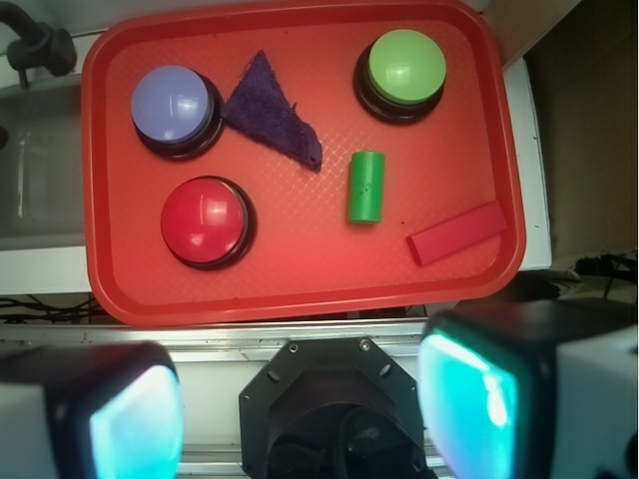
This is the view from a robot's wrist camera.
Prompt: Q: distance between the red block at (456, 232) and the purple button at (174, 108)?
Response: 0.276 meters

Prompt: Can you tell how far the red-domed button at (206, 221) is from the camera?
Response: 0.275 meters

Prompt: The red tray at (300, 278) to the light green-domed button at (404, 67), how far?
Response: 0.211 meters

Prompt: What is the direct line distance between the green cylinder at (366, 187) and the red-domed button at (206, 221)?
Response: 0.140 meters

